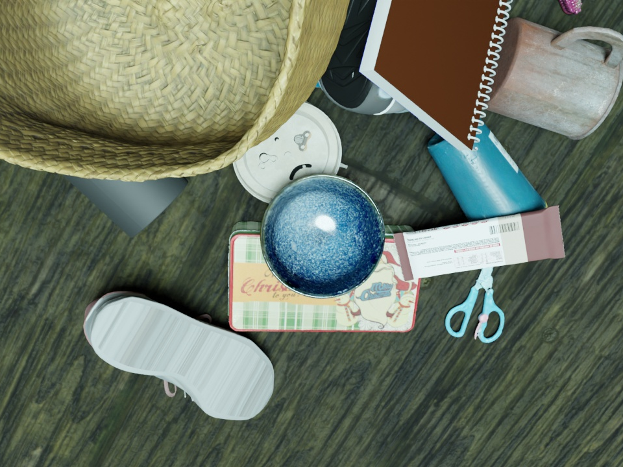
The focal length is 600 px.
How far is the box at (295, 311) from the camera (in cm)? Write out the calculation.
Opposite edges: (228, 280), (420, 281)
True span across the view ≈ 20.6 cm
Apparent span = √((420 - 228)² + (281 - 280)²) = 192 px
Depth = focal length × true span / apparent span = 600 × 20.6 / 192 = 64.4 cm
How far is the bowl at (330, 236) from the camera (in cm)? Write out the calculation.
Opposite edges: (260, 234), (385, 234)
True span across the view ≈ 11.9 cm
Apparent span = 385 - 260 = 125 px
Depth = focal length × true span / apparent span = 600 × 11.9 / 125 = 57.1 cm
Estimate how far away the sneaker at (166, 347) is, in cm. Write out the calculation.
Opposite edges: (86, 308), (269, 399)
True span across the view ≈ 22.1 cm
Apparent span = √((269 - 86)² + (399 - 308)²) = 204 px
Depth = focal length × true span / apparent span = 600 × 22.1 / 204 = 65.0 cm
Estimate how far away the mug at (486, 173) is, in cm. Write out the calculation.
Opposite edges: (429, 140), (546, 206)
True span across the view ≈ 13.7 cm
Apparent span = √((546 - 429)² + (206 - 140)²) = 134 px
Depth = focal length × true span / apparent span = 600 × 13.7 / 134 = 61.3 cm
